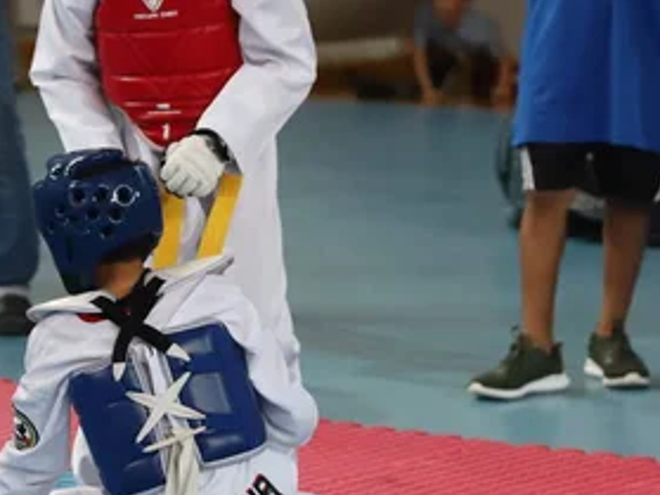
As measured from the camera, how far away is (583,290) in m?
13.0

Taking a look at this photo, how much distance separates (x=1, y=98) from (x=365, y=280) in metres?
1.98

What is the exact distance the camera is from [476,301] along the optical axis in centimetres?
1280

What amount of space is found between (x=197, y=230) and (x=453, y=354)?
12.2ft

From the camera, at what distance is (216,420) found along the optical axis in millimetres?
6944

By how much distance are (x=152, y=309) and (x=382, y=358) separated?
439 centimetres

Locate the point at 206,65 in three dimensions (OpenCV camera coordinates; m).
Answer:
(-0.24, -0.36, 7.90)

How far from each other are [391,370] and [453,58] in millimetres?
12258

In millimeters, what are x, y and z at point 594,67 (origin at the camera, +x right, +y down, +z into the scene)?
(665, -452, 10145)

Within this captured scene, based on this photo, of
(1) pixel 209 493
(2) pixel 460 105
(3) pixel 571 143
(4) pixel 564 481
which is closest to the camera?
(1) pixel 209 493

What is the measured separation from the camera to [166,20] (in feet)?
25.7

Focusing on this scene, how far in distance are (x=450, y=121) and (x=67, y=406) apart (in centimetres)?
1408

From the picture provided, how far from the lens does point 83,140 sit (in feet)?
25.8

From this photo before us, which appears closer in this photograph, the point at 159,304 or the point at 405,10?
the point at 159,304

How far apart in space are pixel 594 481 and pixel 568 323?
3397 mm

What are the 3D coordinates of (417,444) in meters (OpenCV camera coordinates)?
(0.20, 0.45, 9.33)

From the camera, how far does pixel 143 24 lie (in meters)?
7.87

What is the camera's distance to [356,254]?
14420 millimetres

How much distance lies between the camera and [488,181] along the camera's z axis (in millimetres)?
17255

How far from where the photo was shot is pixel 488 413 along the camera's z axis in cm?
1006

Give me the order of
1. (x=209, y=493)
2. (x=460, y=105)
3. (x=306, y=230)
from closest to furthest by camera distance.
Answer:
(x=209, y=493) → (x=306, y=230) → (x=460, y=105)

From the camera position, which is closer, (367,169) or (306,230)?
(306,230)

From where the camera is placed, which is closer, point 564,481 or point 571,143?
point 564,481
